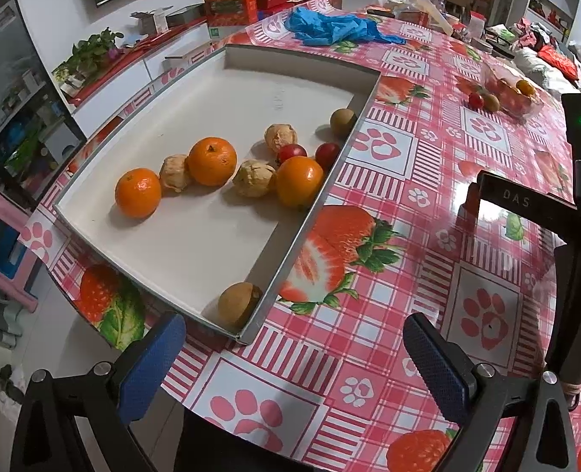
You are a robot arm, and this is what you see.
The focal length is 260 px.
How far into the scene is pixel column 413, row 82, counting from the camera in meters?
Approx. 0.289 m.
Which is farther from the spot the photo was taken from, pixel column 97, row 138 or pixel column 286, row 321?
Pixel column 97, row 138.
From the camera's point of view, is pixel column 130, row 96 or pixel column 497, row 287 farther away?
Pixel column 130, row 96.
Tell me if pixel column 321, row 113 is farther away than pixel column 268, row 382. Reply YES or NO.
YES.
